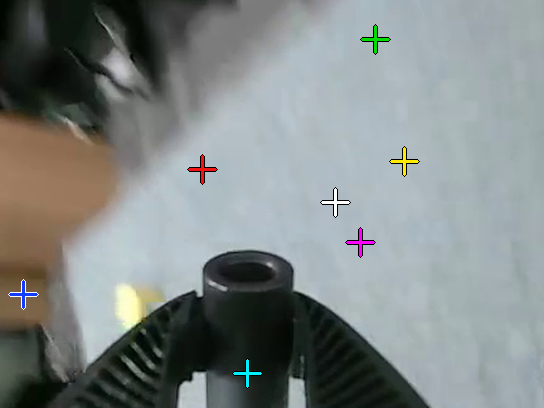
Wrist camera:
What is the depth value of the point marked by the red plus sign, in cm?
50.5 centimetres.

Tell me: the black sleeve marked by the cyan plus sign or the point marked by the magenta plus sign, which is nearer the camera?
The black sleeve marked by the cyan plus sign.

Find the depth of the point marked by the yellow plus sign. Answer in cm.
33.7 centimetres.

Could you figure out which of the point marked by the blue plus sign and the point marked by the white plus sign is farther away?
The point marked by the blue plus sign.

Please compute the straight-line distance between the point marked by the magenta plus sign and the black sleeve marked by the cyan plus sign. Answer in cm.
24.3 centimetres.

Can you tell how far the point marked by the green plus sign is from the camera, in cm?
36.1 centimetres.

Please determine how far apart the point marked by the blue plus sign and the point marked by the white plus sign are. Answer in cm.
212.8 centimetres.

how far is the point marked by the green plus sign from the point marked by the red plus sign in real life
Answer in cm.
20.5 centimetres.

